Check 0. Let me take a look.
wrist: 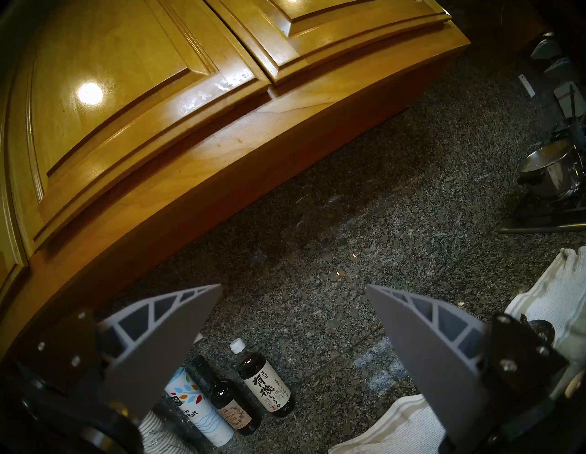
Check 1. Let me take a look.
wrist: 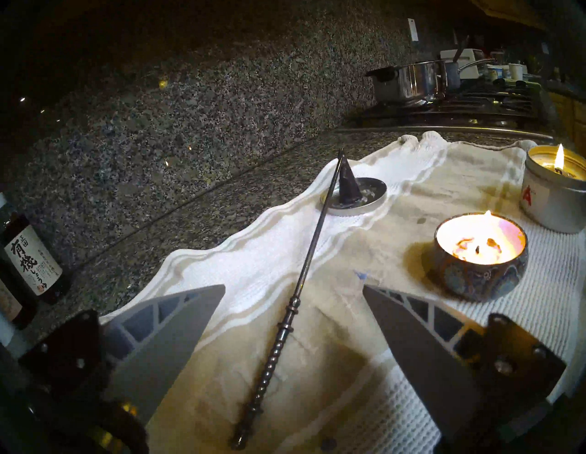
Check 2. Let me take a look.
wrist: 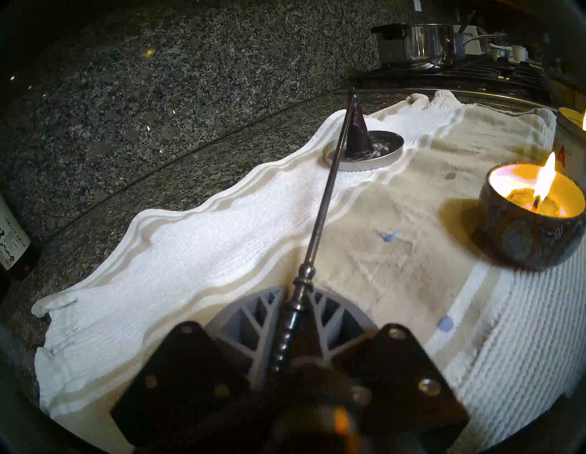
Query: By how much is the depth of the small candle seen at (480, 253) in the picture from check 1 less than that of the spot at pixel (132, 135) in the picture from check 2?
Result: 23.5 cm
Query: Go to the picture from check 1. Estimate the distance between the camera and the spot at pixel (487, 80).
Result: 78.1 cm
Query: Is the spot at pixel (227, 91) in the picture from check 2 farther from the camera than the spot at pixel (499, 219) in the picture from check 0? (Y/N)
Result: N
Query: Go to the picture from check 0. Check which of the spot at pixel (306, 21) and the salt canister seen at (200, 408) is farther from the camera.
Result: the salt canister seen at (200, 408)
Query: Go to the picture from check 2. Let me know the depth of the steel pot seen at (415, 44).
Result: 41.9 cm
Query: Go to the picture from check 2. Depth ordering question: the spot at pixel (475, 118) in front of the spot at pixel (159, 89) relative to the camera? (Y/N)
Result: Y
